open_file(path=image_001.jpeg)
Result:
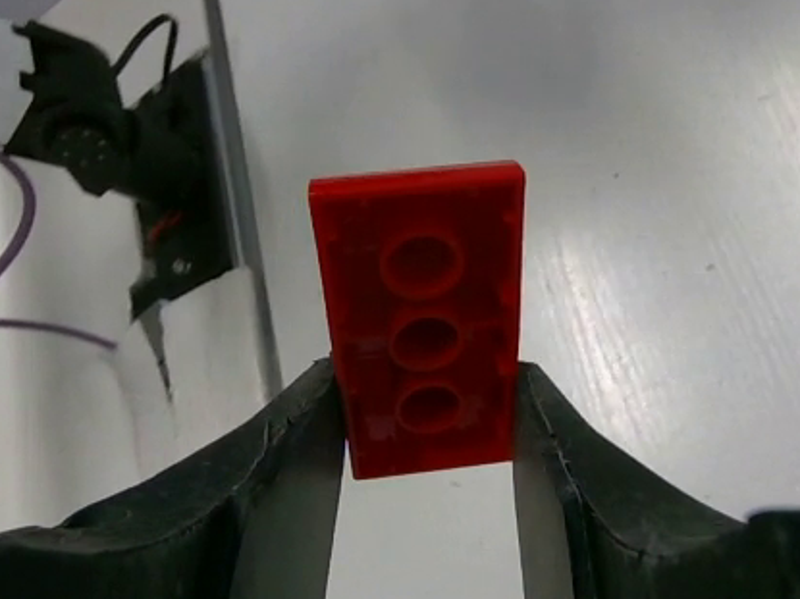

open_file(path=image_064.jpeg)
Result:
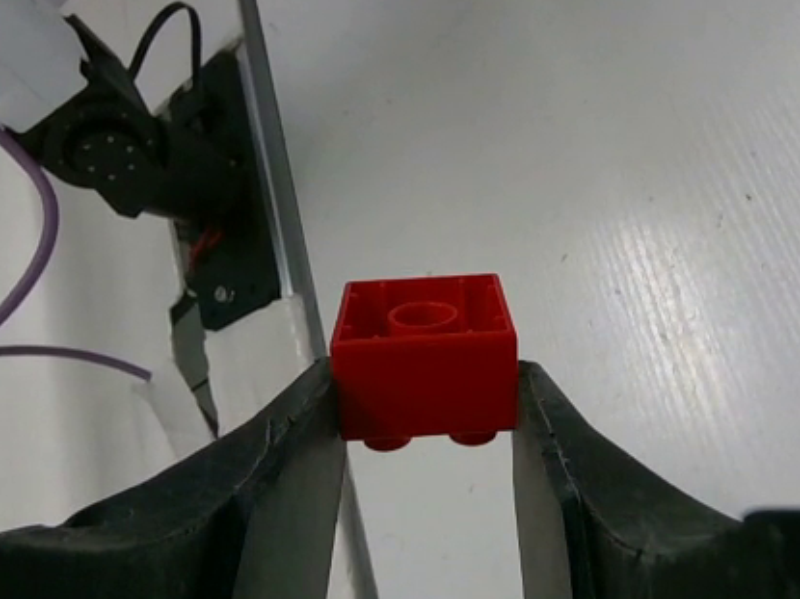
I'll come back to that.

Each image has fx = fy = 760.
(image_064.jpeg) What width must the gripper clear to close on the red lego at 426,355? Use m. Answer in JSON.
{"value_m": 0.032}
